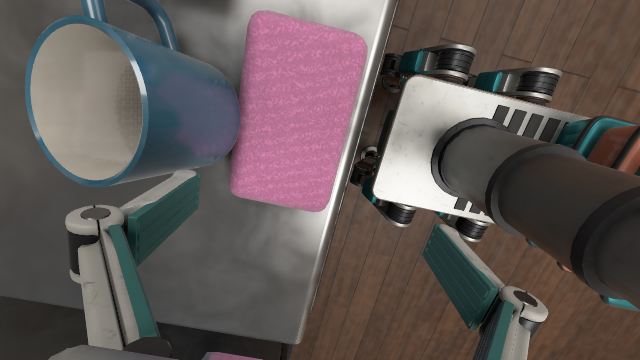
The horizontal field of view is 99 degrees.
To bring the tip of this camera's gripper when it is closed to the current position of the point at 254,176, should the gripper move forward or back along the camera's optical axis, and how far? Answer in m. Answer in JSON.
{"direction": "forward", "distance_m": 0.065}

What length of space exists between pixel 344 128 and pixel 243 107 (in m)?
0.083

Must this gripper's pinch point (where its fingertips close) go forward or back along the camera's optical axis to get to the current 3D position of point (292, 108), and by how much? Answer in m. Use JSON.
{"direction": "forward", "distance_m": 0.046}

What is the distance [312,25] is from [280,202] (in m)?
0.144

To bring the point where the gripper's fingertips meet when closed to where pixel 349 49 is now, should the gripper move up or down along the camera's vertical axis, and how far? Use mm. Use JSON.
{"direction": "up", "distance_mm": 118}

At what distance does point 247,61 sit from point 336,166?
0.356ft

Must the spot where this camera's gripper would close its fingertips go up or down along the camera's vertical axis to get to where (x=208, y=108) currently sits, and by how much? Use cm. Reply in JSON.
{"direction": "up", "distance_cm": 6.9}

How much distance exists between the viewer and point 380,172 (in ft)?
2.192

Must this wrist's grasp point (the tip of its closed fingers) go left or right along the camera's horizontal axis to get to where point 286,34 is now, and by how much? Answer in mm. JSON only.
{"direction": "left", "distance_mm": 23}

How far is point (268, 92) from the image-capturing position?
0.213 m

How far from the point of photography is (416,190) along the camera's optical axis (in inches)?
26.94

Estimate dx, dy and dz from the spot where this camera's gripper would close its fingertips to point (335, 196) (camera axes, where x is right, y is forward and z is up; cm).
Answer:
(1.7, 10.3, 0.6)

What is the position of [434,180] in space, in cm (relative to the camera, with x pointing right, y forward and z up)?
(27.9, 67.0, -0.1)

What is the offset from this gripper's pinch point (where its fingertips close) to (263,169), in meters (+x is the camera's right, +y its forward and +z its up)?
(-0.047, 0.063, 0.031)

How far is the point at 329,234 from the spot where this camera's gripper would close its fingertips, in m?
0.126

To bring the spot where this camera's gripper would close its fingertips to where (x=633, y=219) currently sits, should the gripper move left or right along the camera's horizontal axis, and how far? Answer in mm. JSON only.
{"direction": "right", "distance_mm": 322}

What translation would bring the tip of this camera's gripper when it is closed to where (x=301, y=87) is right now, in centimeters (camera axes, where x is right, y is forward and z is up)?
(-1.3, 4.1, 9.3)

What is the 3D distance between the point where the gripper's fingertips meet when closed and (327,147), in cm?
7.5

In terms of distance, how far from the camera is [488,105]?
0.616 metres

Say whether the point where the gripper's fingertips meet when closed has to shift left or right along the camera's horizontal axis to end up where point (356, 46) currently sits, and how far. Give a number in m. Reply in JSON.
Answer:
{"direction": "right", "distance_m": 0.029}
